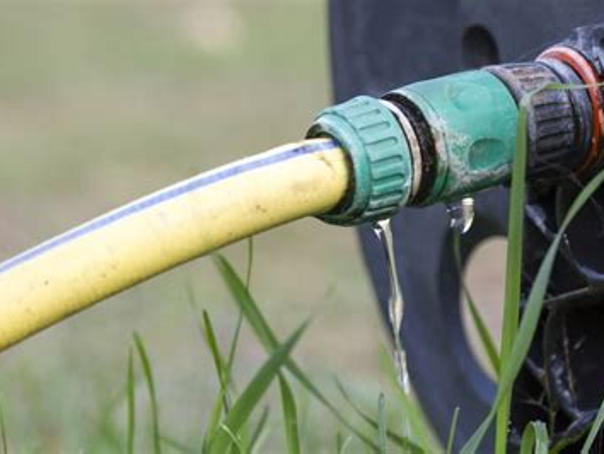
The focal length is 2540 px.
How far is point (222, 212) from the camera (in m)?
0.63
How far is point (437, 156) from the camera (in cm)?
66.5
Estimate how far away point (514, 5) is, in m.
0.75
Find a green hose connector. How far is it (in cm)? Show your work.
Location: (466, 132)
Edge pixels: (459, 74), (473, 192)
Span in the image = sqrt((473 - 459)^2 + (192 - 74)^2) = 119 px
True span ≈ 3.2 cm
Depth = focal length * true span / span in the image = 2540 * 3.2 / 119 = 68.3 cm
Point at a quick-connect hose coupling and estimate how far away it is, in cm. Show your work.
Location: (466, 132)
Edge pixels: (309, 135), (603, 101)
Span in the image = sqrt((603 - 309)^2 + (135 - 101)^2) = 296 px
True span ≈ 7.8 cm
Depth = focal length * true span / span in the image = 2540 * 7.8 / 296 = 66.9 cm
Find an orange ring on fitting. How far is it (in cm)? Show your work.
Location: (591, 93)
Edge pixels: (570, 48), (599, 157)
Span in the image = sqrt((599 - 570)^2 + (157 - 48)^2) = 113 px
True span ≈ 3.1 cm
Depth = focal length * true span / span in the image = 2540 * 3.1 / 113 = 69.7 cm
